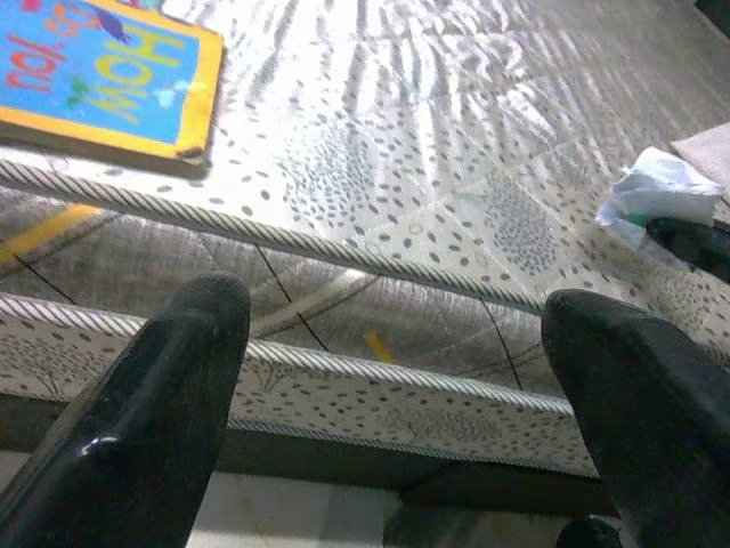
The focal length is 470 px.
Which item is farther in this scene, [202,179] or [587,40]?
[587,40]

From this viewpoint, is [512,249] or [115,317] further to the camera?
[512,249]

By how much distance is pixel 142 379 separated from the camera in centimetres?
6.2

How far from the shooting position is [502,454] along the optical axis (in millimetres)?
416

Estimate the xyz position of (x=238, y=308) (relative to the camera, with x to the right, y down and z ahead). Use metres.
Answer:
(-0.026, 0.006, 0.091)

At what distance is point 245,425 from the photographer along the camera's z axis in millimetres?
374

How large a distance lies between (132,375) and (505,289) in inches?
10.50

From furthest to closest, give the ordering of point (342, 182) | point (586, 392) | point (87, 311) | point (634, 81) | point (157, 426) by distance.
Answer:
point (634, 81)
point (342, 182)
point (87, 311)
point (586, 392)
point (157, 426)

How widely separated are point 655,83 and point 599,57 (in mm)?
115

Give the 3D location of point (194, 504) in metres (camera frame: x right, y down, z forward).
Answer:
(-0.028, 0.037, 0.075)

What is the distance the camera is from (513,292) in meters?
0.302

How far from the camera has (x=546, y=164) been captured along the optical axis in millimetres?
424

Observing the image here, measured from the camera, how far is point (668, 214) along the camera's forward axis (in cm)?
31.0

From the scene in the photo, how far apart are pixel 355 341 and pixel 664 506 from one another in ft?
0.733

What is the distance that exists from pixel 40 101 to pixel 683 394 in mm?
301

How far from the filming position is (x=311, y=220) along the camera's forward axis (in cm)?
27.5

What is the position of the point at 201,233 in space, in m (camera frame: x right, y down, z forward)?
(-0.089, -0.023, 0.247)

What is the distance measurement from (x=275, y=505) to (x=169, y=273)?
1.314ft

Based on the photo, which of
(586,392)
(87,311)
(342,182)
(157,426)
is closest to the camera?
(157,426)

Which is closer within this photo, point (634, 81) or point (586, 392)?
point (586, 392)

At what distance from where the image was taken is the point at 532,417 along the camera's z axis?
344 millimetres

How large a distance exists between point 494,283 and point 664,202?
127 mm

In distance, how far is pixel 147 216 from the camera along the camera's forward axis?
0.785 ft
